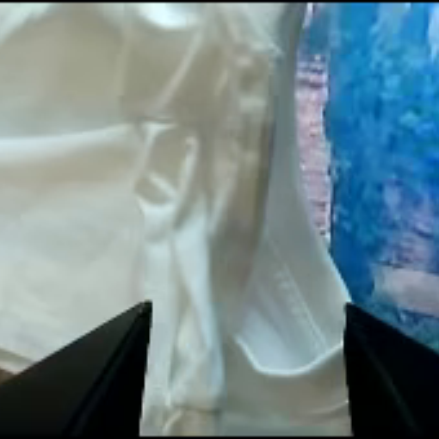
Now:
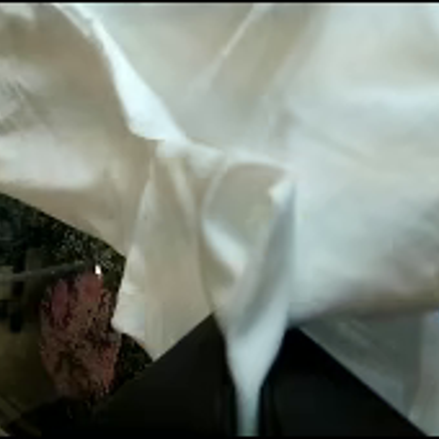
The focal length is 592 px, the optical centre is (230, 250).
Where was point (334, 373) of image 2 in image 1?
on the gripper
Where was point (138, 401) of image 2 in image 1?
on the gripper
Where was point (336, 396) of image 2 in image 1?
on the gripper
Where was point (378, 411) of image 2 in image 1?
on the gripper
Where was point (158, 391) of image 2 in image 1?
on the gripper
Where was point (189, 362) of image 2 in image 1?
on the gripper
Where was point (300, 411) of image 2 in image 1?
on the gripper
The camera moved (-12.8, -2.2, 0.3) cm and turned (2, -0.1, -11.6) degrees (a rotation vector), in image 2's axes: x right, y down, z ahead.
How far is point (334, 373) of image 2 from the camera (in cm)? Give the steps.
In image 1: it moves with the camera, so can't triangulate
Depth ≈ 12.0 cm
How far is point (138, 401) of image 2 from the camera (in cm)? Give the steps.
In image 1: it moves with the camera, so can't triangulate
Depth ≈ 10.8 cm
